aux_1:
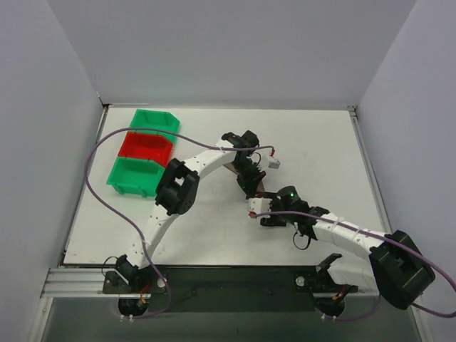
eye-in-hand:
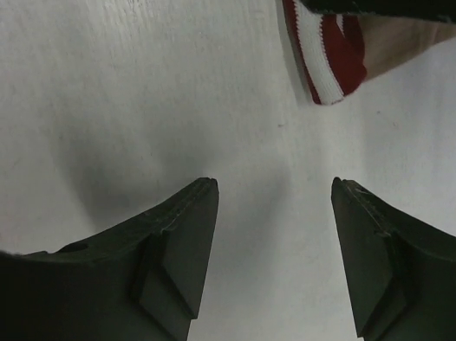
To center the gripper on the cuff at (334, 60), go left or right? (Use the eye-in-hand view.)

Right.

